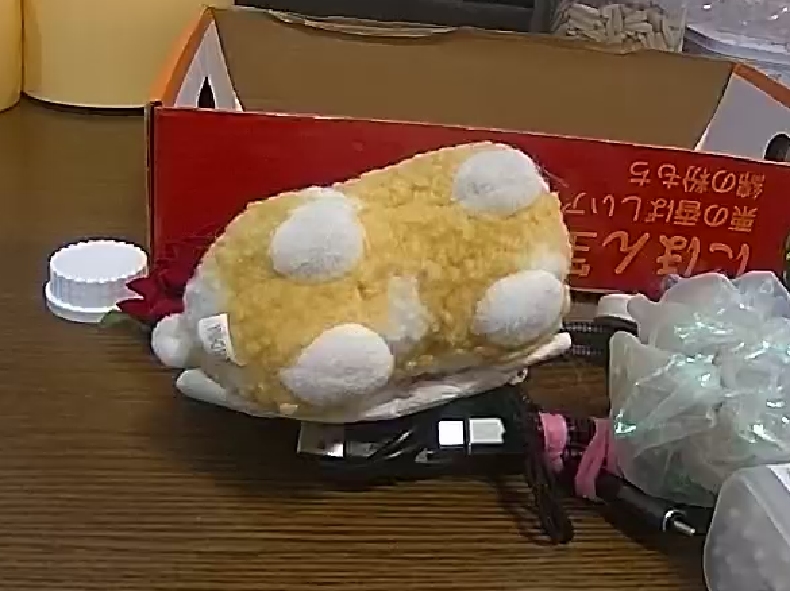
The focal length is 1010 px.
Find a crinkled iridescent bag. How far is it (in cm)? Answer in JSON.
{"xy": [721, 385], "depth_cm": 25.1}
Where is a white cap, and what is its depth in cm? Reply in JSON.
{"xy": [93, 279], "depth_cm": 34.8}
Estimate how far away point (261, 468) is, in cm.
28.7
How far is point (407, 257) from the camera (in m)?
0.242
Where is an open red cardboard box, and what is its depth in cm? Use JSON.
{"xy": [679, 220], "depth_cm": 39.0}
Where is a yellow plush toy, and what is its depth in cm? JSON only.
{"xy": [384, 284], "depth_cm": 24.0}
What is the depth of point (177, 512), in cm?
26.6
